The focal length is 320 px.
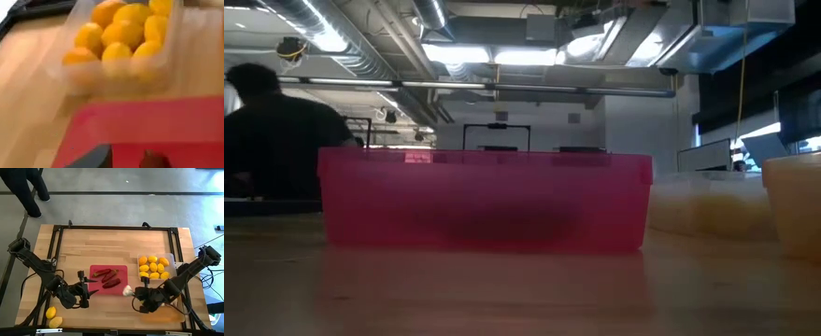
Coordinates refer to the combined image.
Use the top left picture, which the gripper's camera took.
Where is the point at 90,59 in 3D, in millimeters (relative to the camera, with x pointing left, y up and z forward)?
(32, 37, 493)

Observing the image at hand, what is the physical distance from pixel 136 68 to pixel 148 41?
0.272ft

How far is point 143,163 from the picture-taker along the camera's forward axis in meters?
0.33

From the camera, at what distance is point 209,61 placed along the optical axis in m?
0.47

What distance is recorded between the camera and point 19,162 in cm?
45.0

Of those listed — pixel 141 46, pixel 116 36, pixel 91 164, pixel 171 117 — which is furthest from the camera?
pixel 116 36

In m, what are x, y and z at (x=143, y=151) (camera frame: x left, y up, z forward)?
(-0.038, -0.082, 0.387)

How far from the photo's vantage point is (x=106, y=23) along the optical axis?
58.4 cm

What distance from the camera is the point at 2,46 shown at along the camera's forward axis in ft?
2.39

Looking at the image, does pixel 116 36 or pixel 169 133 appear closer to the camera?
pixel 169 133

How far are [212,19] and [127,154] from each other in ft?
0.95

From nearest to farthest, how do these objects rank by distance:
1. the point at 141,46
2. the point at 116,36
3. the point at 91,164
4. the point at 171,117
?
the point at 91,164 < the point at 171,117 < the point at 141,46 < the point at 116,36

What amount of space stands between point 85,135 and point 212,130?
0.15m

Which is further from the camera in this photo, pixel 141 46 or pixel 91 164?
pixel 141 46

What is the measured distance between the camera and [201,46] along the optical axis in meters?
0.50

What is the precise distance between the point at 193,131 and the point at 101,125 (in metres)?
0.11

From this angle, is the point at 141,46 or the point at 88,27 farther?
the point at 88,27

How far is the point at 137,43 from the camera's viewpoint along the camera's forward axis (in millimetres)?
527

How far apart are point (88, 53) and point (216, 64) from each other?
0.629 feet

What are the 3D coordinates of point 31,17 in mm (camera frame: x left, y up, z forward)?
(184, 153, 776)

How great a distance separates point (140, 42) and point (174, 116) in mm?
203

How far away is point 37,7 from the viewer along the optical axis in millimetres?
779

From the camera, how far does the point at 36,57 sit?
2.114 feet
